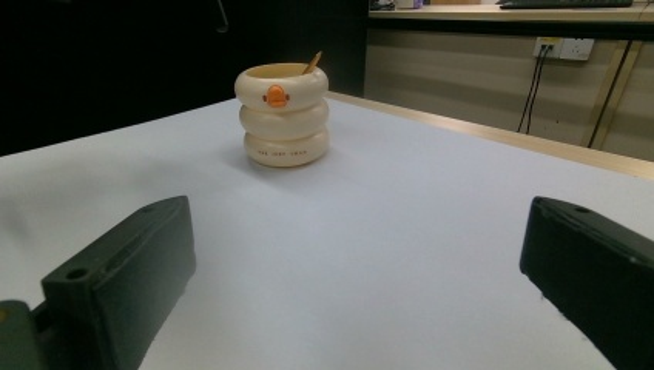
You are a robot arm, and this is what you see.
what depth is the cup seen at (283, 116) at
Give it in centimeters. 34.4 centimeters
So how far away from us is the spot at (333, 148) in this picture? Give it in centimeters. 41.8 centimeters
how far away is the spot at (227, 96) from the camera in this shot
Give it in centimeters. 99.3 centimeters
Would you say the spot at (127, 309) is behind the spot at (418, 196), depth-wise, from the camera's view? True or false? false
